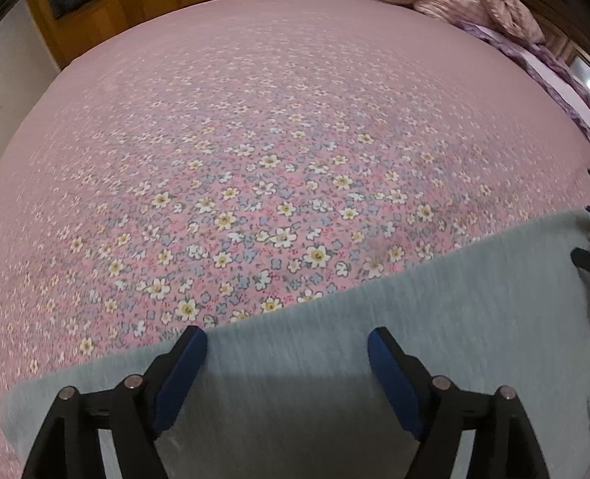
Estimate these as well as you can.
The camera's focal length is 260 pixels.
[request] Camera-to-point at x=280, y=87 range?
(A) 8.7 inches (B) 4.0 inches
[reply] (A) 8.7 inches
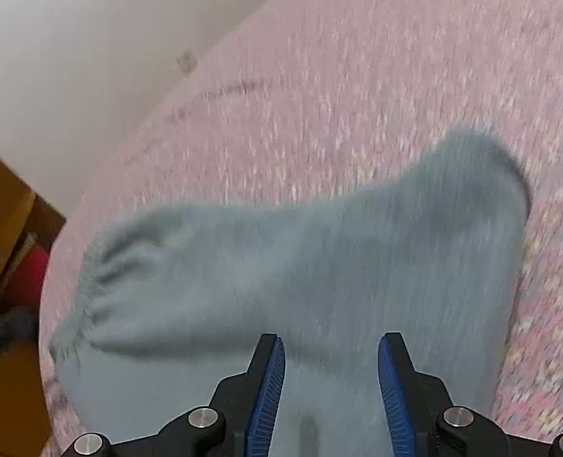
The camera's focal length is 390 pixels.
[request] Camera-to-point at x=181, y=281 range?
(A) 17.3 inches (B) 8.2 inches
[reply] (B) 8.2 inches
